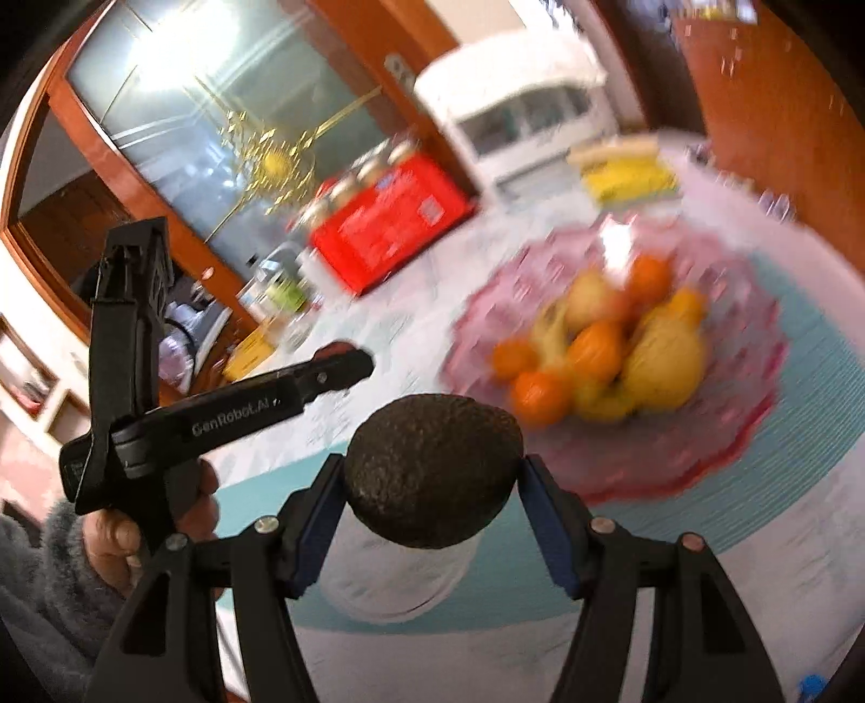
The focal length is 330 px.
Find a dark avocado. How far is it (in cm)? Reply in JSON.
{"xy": [431, 464], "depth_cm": 9.1}
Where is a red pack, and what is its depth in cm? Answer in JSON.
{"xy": [412, 203], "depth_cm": 54.9}
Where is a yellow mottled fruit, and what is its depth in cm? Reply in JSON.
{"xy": [665, 367], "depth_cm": 17.5}
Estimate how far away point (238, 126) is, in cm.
50.6
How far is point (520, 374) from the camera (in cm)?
24.0
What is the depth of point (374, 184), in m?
0.530
